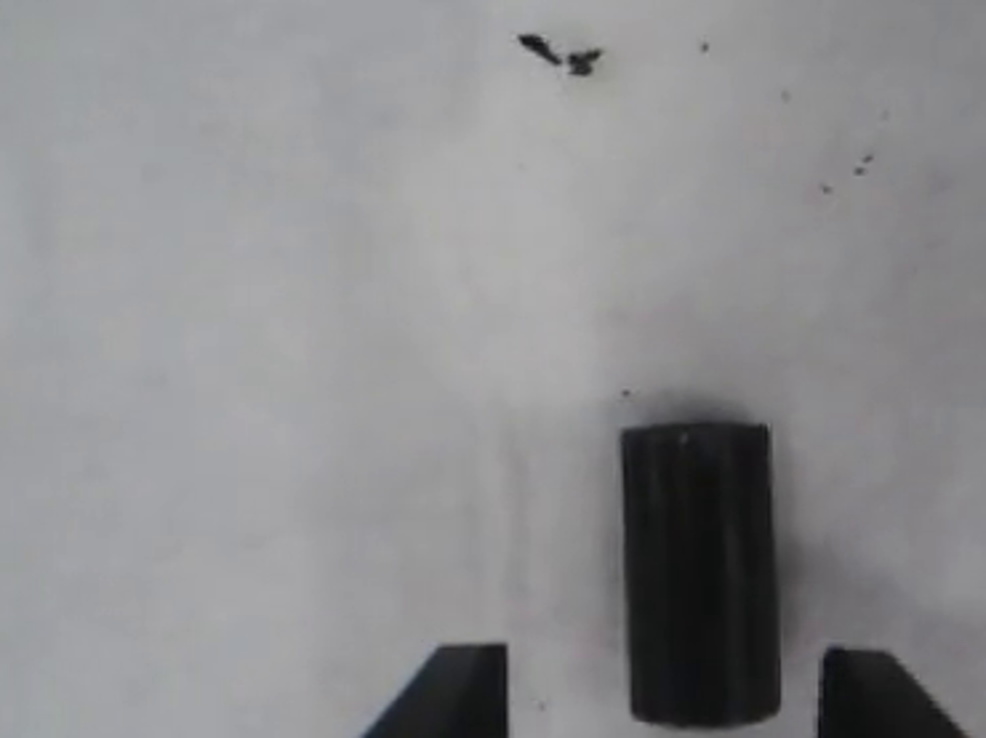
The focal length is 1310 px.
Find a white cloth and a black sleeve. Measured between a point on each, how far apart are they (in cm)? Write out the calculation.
White cloth: pixel (203, 286), depth ~ 16.8 cm
Black sleeve: pixel (699, 574), depth ~ 14.5 cm
Difference in the image plane ~ 7.1 cm
Depth difference = 16.8 - 14.5 = 2.3 cm
Straight-line distance = sqrt(difference in the image plane**2 + depth difference**2) = sqrt(7.1**2 + 2.3**2) = 7.5 cm
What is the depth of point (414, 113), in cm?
16.4
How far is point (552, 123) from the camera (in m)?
0.16
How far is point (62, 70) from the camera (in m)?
0.17
